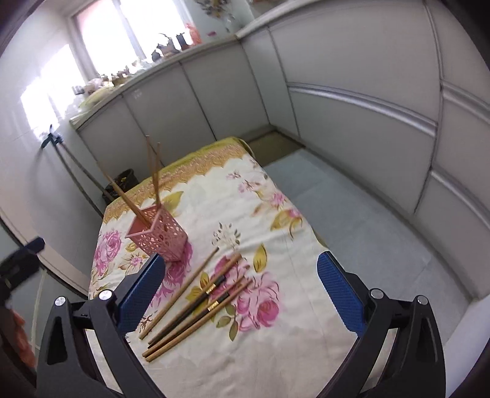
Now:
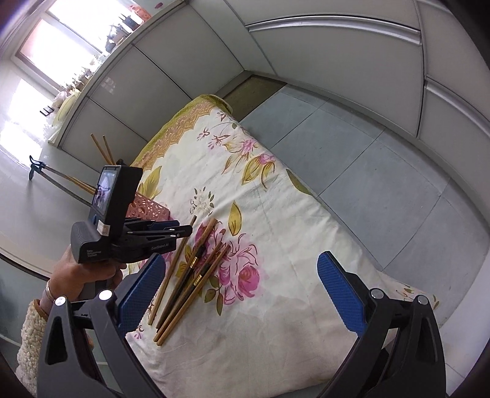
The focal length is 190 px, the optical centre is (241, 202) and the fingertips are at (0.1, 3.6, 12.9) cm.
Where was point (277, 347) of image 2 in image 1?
[288, 371]
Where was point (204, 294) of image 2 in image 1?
[217, 319]
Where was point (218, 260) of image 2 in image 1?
[238, 291]
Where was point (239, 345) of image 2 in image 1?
[249, 369]
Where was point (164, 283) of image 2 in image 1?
[169, 302]
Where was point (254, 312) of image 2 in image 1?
[269, 339]
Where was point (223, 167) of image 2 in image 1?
[252, 211]
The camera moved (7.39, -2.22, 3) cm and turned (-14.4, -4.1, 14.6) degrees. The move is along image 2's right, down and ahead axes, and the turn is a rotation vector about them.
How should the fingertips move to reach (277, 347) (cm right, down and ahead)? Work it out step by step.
In image 1: (288, 371)
Lens distortion: too large to triangulate
Depth by eye ≈ 16.3 cm
Right of the camera ≈ 4.0 cm
Down from the camera ≈ 16.1 cm
From the fingertips = (right, down, depth) - fingertips = (4.0, 16.1, 16.3) - (0.1, 3.6, 12.9) = (3.9, 12.5, 3.4) cm
Between the fingers? no
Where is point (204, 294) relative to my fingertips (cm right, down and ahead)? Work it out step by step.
In image 1: (217, 319)
Lens distortion: too large to triangulate
Depth by eye ≈ 24.9 cm
Right of the camera ≈ -5.4 cm
Down from the camera ≈ 13.3 cm
From the fingertips = (right, down, depth) - fingertips = (-5.4, 13.3, 24.9) - (0.1, 3.6, 12.9) = (-5.5, 9.7, 12.0) cm
Between the fingers? no
